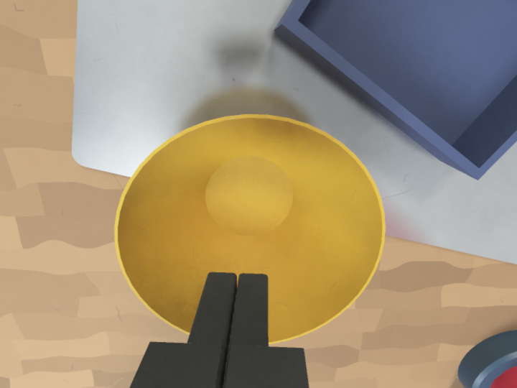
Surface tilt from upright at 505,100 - 0 degrees
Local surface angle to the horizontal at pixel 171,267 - 62 degrees
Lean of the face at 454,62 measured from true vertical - 90 degrees
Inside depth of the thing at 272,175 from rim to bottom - 0.063 metres
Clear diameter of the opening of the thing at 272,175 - 0.132 metres
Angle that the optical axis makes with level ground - 66 degrees
